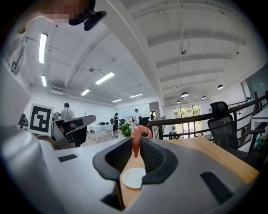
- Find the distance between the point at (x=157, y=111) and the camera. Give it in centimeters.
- The point at (x=157, y=111) sits about 577.3 cm away.
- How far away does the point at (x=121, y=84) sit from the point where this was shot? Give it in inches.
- I'd estimate 187.2 in.
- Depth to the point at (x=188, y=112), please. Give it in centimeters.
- 541.7 cm from the camera.
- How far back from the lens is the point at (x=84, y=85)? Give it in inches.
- About 157.5 in.
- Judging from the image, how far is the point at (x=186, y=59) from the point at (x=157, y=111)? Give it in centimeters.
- Approximately 455.2 cm.
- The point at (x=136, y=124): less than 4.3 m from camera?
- yes
